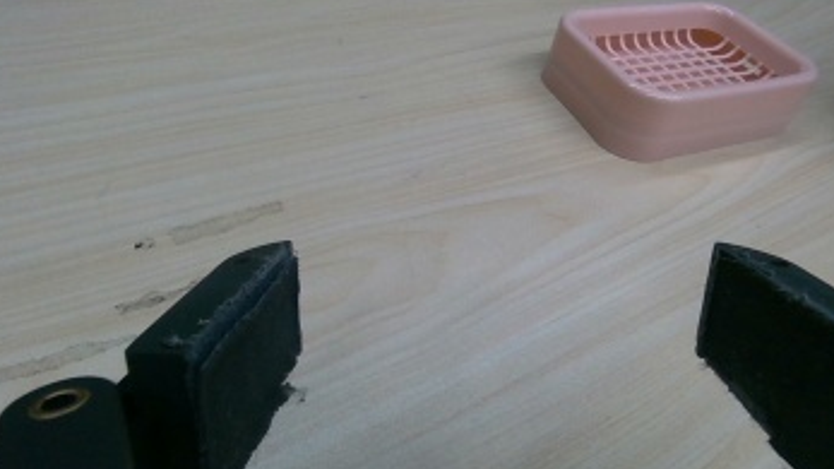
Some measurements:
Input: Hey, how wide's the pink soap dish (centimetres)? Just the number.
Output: 13.2
